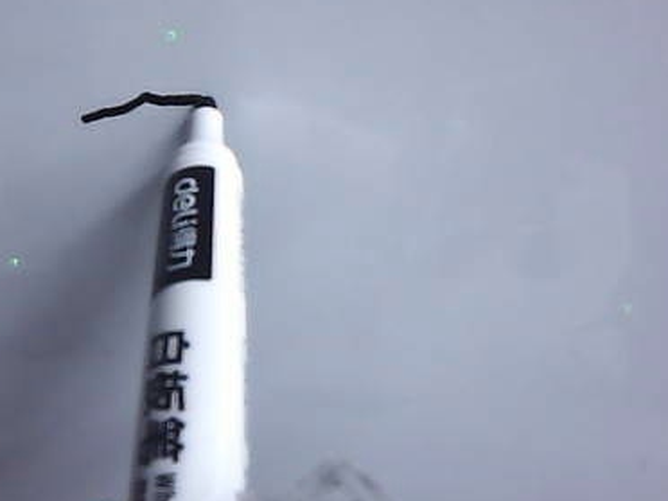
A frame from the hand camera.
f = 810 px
- From the camera's point of view, is point 49,169 more than 10 centimeters away? Answer yes or no.
- yes
- what depth is point 209,241 at
- approx. 12.4 centimeters
- How much distance lies between point 616,435 and point 49,169, point to point?
- approx. 12.9 centimeters
- Find out if point 616,435 is farther than 8 centimeters from the camera
Answer yes or no.
- yes
- Can you tell how far point 306,334 is from the camera?
- approx. 17.1 centimeters
- Let me check the distance from point 571,246 to point 606,313.
- approx. 1.6 centimeters
- Point 571,246 — depth?
- approx. 16.2 centimeters
